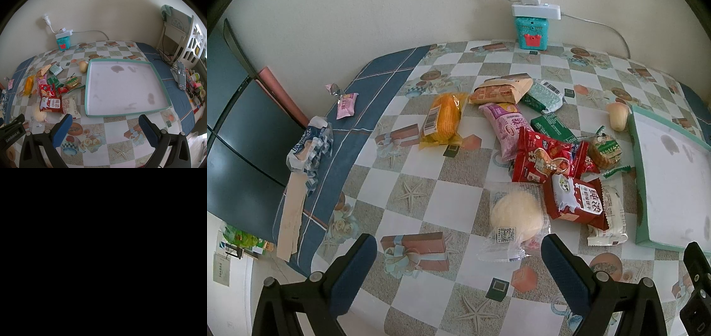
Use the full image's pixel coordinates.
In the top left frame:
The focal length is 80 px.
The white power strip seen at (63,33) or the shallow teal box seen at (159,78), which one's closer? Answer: the shallow teal box
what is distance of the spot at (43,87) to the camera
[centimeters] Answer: 21.8 cm
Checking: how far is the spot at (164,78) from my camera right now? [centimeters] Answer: 31.9 cm
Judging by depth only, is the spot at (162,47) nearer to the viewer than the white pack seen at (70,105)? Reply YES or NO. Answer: NO
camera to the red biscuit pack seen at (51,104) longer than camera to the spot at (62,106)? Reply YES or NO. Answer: NO
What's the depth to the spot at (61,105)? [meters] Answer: 0.202 m
